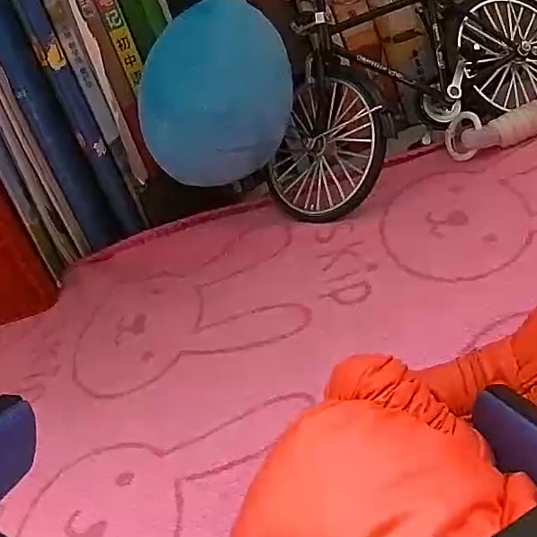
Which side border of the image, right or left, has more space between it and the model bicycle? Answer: left
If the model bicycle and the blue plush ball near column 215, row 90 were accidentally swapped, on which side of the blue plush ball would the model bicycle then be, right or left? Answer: left
